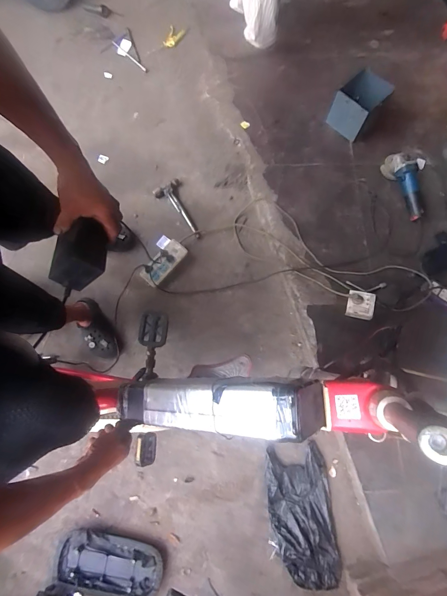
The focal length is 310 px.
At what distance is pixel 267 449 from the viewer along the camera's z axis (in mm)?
1026

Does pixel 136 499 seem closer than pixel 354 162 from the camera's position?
Yes

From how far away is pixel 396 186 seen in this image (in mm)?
1219

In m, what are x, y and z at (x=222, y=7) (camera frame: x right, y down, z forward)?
(-0.005, -1.352, 1.459)

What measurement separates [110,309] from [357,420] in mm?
960

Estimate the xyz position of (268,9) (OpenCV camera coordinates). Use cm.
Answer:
(17.2, -109.4, 119.0)

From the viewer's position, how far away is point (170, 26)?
4.794 ft

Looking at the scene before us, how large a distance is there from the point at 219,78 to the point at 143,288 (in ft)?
3.142

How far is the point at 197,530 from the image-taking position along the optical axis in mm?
1005

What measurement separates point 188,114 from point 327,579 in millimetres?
1768

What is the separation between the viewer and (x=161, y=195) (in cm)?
128.3

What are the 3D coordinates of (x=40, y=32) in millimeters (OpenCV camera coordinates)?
(-856, -1242, 1466)

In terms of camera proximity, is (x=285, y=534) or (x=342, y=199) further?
(x=342, y=199)

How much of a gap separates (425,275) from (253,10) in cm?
120.7

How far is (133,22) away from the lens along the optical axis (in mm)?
1519

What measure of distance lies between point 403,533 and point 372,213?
1068 millimetres

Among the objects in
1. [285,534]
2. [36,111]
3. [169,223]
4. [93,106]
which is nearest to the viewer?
[36,111]

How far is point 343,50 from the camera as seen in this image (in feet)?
5.052

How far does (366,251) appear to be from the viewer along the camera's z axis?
118.4 centimetres

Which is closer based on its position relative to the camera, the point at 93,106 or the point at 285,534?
the point at 285,534

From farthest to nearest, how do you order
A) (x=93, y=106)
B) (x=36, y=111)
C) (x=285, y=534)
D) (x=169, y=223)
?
1. (x=93, y=106)
2. (x=169, y=223)
3. (x=285, y=534)
4. (x=36, y=111)

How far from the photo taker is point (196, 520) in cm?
101.0

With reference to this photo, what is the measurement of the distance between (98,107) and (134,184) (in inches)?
18.47
